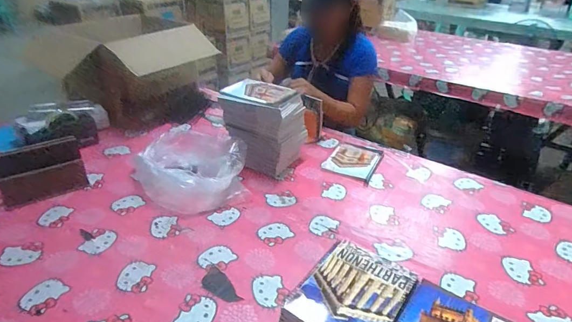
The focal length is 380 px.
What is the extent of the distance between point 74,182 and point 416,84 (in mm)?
1802

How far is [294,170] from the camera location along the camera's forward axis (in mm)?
1191

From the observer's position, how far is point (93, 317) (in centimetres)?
71.9

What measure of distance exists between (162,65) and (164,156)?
487 mm

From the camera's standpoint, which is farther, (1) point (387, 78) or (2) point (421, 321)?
(1) point (387, 78)

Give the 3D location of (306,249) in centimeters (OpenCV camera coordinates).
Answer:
(4.7, 20.5, 89.4)

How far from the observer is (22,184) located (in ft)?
3.44

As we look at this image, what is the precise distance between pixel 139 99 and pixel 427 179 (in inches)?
41.47

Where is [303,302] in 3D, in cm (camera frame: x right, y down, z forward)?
(2.8, 22.5, 61.5)

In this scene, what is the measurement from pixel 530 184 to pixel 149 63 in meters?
2.42

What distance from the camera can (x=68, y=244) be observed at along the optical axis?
894 millimetres

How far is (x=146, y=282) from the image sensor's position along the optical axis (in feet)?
2.62

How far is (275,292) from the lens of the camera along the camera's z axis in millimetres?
776

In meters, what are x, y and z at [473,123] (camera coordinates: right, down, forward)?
(1.229, -0.244, 2.520)

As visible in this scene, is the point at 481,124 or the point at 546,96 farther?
the point at 481,124

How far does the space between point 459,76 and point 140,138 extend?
6.168 ft

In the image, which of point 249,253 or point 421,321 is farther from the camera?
point 249,253

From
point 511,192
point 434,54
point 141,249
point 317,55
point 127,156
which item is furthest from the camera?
point 434,54

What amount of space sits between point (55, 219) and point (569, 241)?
4.227 ft

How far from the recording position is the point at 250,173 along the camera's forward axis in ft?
3.77

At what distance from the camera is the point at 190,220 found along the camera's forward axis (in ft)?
3.22

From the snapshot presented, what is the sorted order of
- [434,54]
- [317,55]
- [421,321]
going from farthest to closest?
[434,54] → [317,55] → [421,321]

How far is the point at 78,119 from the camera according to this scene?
137.9 cm
